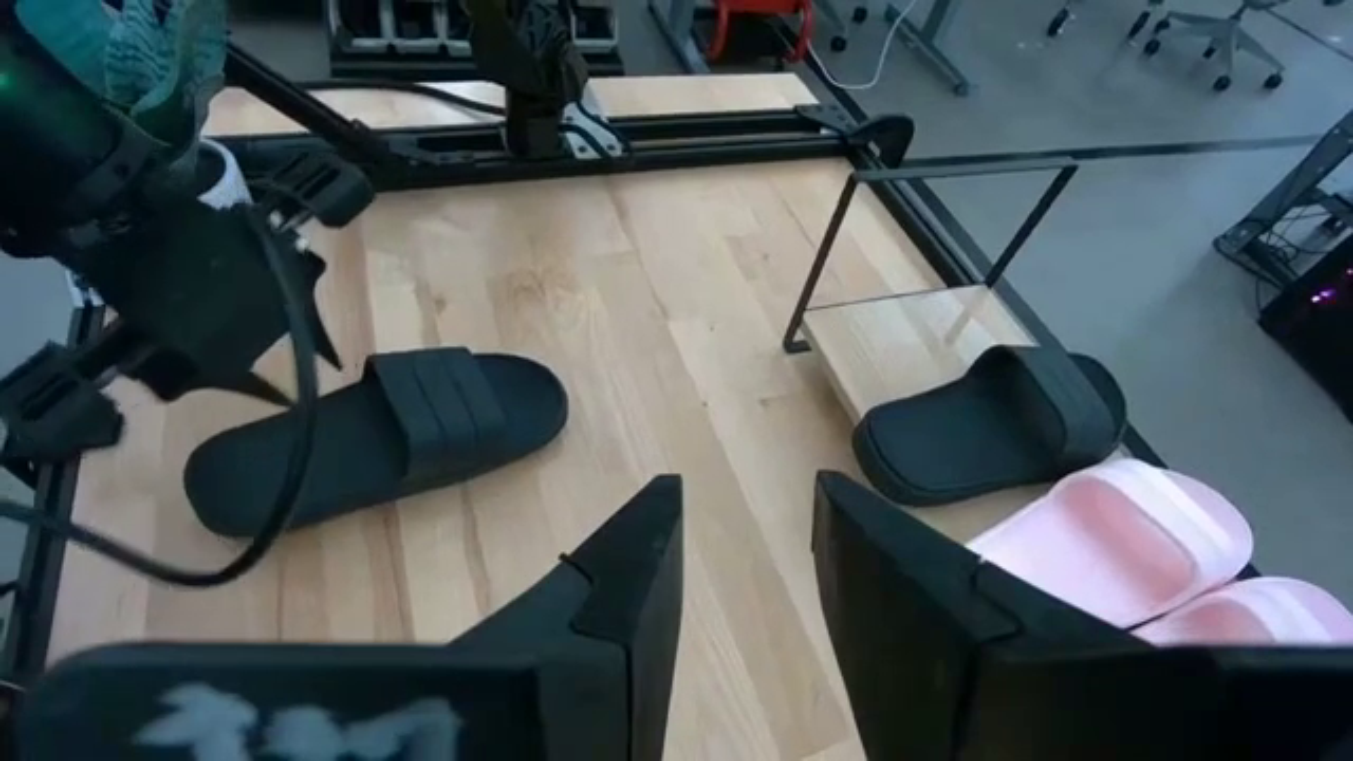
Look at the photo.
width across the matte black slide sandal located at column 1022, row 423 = 10 cm
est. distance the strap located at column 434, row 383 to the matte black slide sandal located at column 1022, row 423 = 41 cm
